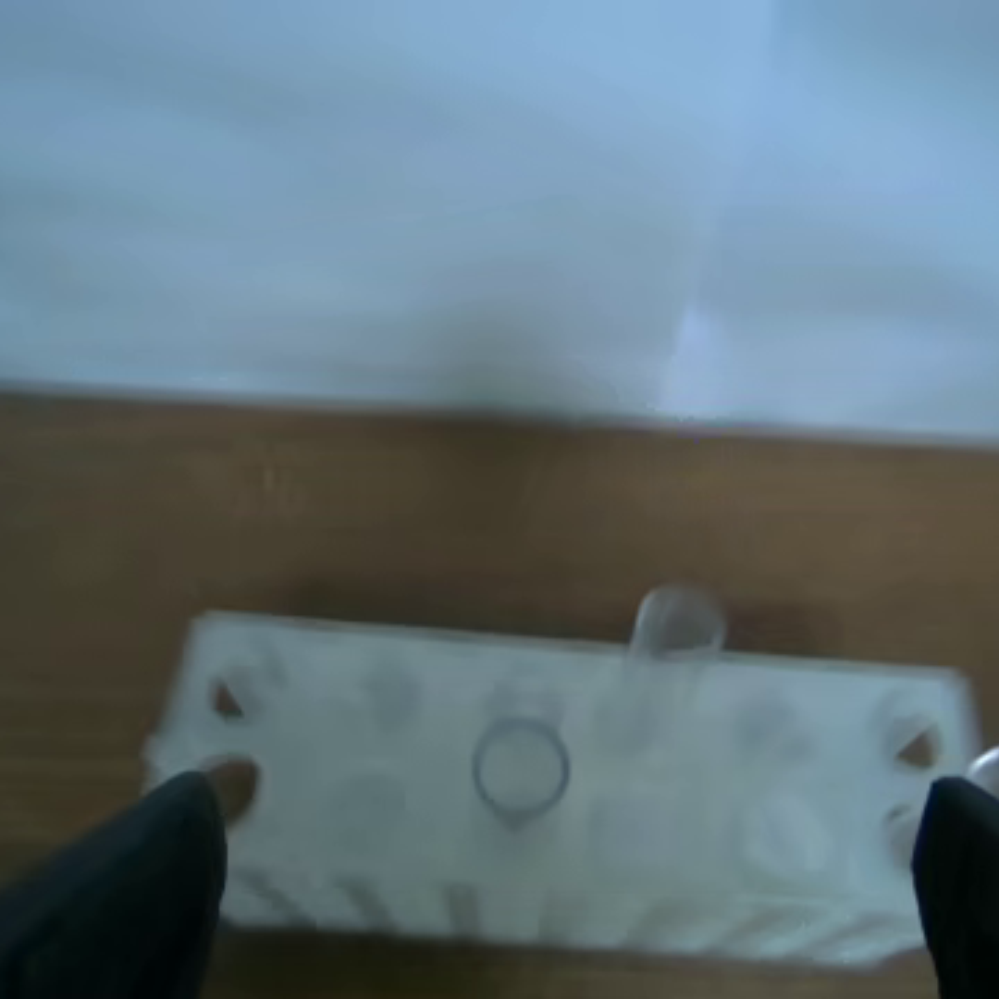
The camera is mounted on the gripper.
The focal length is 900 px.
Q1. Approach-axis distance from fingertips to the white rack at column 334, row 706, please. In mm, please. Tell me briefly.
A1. Approx. 86 millimeters.

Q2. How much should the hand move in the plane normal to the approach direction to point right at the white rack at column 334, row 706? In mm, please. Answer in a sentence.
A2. The gripper should go 54 millimeters to the left and 54 millimeters down.

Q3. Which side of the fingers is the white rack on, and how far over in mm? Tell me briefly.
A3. About 54 millimeters to the left, I think.

